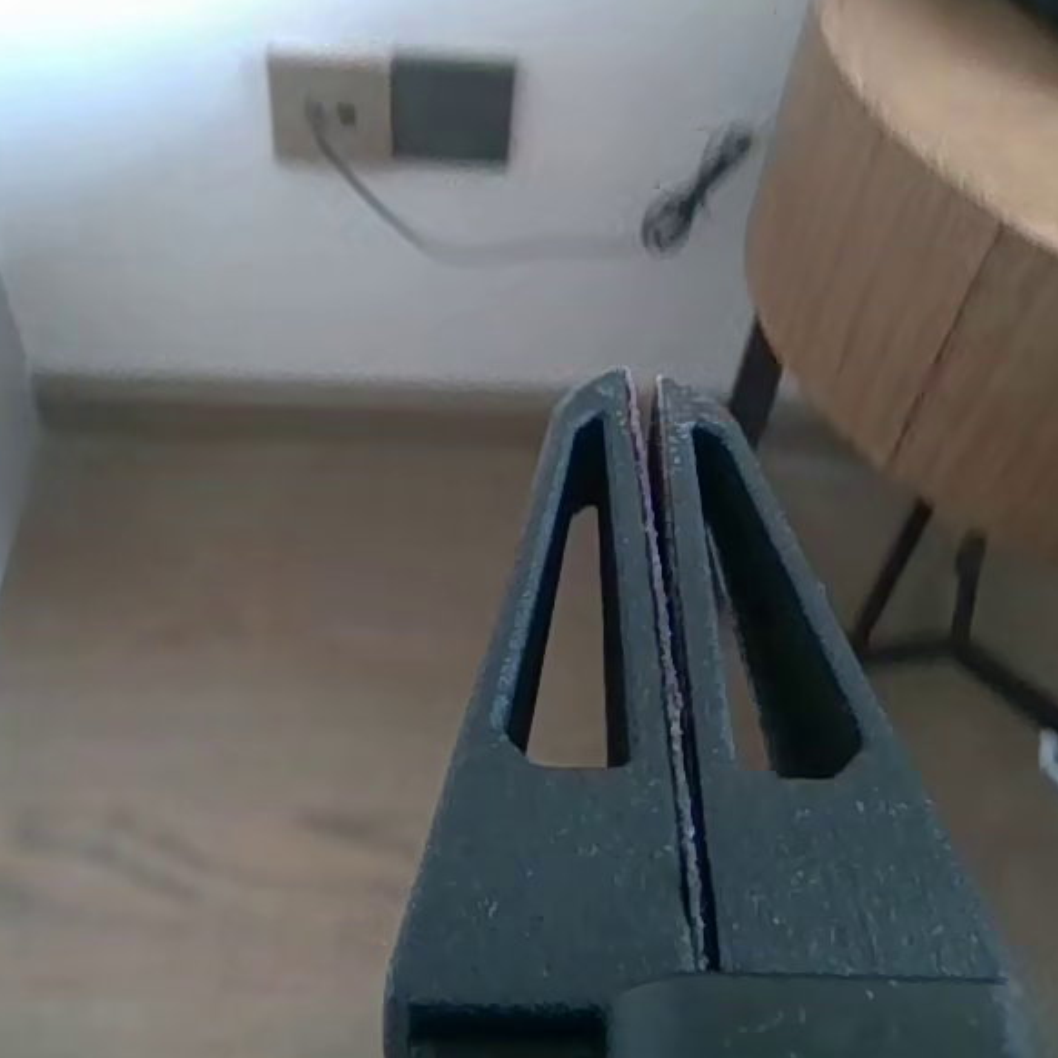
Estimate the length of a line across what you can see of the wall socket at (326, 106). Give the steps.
Actual size ≈ 8.8 cm
Edges: (271, 104), (391, 109)
Size in pixels = √((391 - 271)² + (109 - 104)²) = 120 px
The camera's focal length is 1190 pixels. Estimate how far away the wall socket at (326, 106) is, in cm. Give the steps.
Depth = focal length · actual size / size in pixels = 1190 · 8.8 / 120 = 87.3 cm
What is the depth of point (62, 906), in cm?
85.6
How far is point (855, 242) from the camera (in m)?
0.550
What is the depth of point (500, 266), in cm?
100.9
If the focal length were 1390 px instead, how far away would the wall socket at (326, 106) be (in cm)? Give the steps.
Depth = focal length · actual size / size in pixels = 1390 · 8.8 / 120 = 101.9 cm
